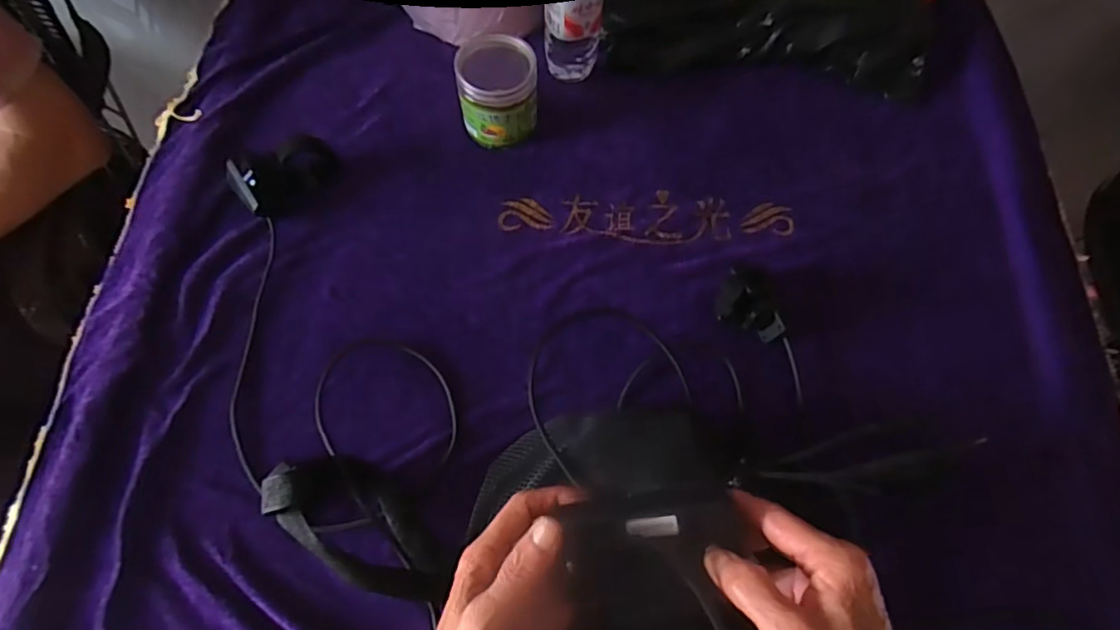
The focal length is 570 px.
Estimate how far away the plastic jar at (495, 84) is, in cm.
59.0
